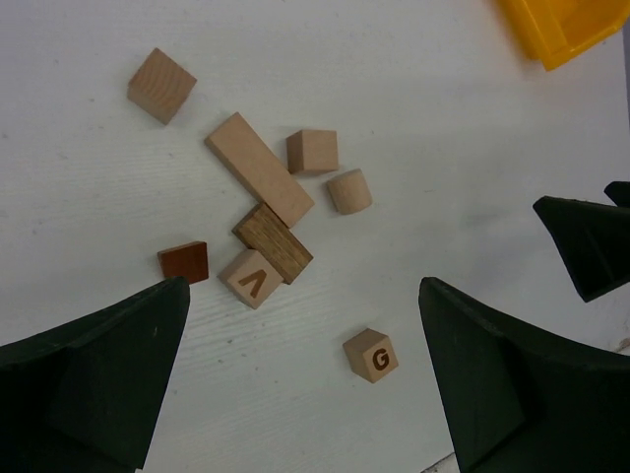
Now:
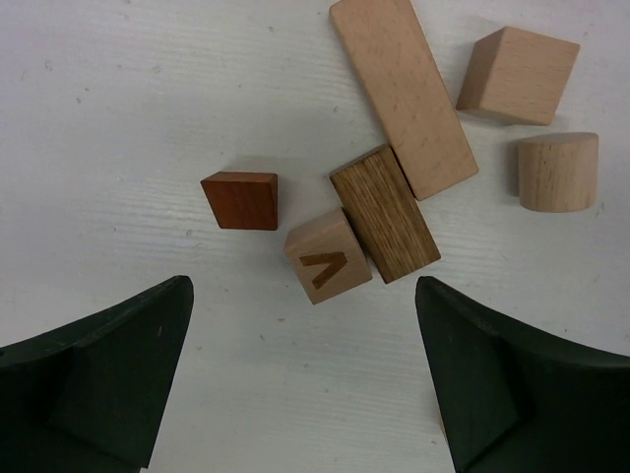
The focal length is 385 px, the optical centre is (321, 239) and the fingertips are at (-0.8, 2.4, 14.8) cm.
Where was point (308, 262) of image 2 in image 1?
[244, 283]
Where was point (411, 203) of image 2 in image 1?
[287, 231]
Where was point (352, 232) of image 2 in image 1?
[263, 256]
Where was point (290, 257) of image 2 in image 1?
[231, 285]
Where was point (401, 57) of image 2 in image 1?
[254, 153]
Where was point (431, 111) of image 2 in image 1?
[279, 178]
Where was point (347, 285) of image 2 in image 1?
[270, 290]
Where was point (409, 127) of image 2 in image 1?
[270, 189]
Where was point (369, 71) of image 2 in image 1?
[240, 164]
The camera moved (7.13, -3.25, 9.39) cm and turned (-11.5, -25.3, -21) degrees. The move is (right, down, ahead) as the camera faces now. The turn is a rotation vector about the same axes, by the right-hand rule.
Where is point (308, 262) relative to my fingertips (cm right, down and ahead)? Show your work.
In image 1: (244, 283)
Lens distortion: small
With the camera's turn undone = (244, 283) rotated by (11.5, 25.3, 21) degrees = (417, 207)
Disparity in x = 417 − 308 = 109 px
Pixels from centre = 417 − 321 = 96 px
Depth = (focal length × move right − pixels from centre × move ahead) ÷ disparity = (385 × 7.13 − 96 × 9.39) ÷ 109 = (2745.05 − 901.44) ÷ 109 = 1843.61 ÷ 109 = 16.9 cm
Right of the camera = (x − centre x) × depth ÷ focal length = (308 − 321) × 16.9 ÷ 385 = -0.6 cm
Down from the camera = (y − centre y) × depth ÷ focal length = (262 − 239) × 16.9 ÷ 385 = 1.0 cm
From the fingertips = (right, down, depth) − fingertips = (-0.6, 1.0, 16.9) − (-0.8, 2.4, 14.8) = (0.2, -1.4, 2.1) cm
If I closed now, would that point be between the fingertips? no
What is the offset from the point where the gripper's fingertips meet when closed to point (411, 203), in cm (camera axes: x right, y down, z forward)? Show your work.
In image 1: (287, 231)
Lens distortion: small
With the camera's turn undone = (287, 231) rotated by (11.5, 25.3, 21) degrees = (482, 170)
Disparity in x = 482 − 411 = 71 px
Pixels from centre = 482 − 321 = 161 px
Depth = (focal length × move right − pixels from centre × move ahead) ÷ disparity = (385 × 7.13 − 161 × 9.39) ÷ 71 = (2745.05 − 1511.79) ÷ 71 = 1233.26 ÷ 71 = 17.4 cm
Right of the camera = (x − centre x) × depth ÷ focal length = (411 − 321) × 17.4 ÷ 385 = 4.1 cm
Down from the camera = (y − centre y) × depth ÷ focal length = (203 − 239) × 17.4 ÷ 385 = -1.6 cm
From the fingertips = (right, down, depth) − fingertips = (4.1, -1.6, 17.4) − (-0.8, 2.4, 14.8) = (4.9, -4.0, 2.6) cm
If I closed now, would that point be between the fingertips? no
